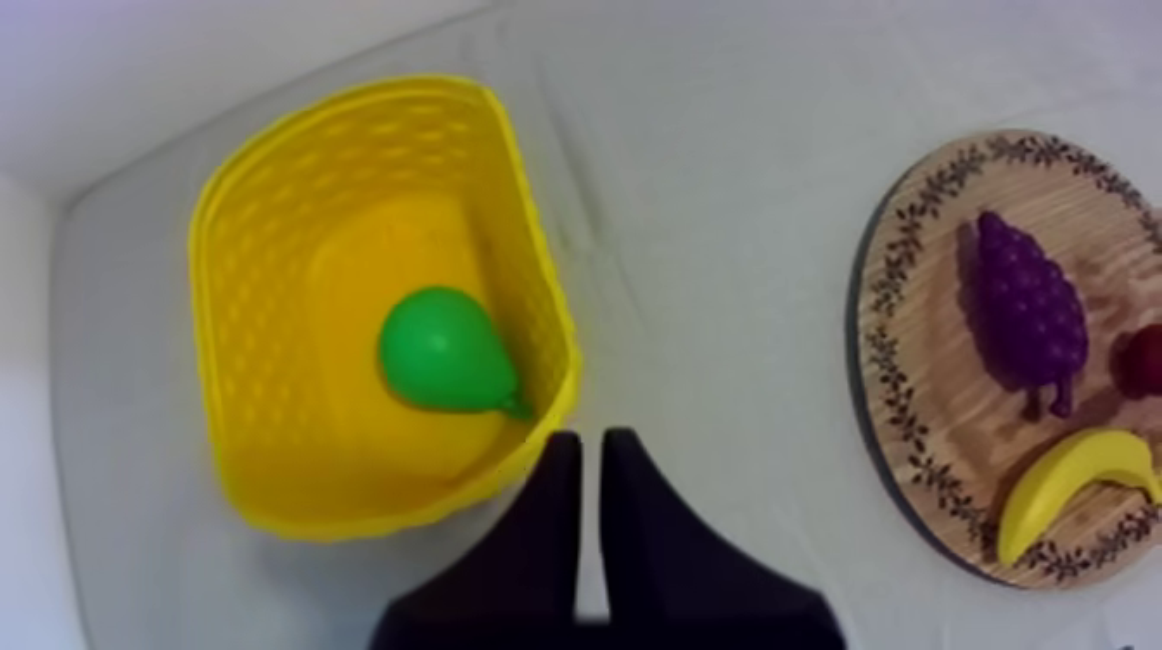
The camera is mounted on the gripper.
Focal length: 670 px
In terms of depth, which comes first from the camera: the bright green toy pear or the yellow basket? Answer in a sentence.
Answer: Looking at the bright green toy pear and the yellow basket, what sits nearer the lens is the bright green toy pear.
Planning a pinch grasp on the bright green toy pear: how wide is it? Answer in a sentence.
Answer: The bright green toy pear has a width of 7.4 centimetres.
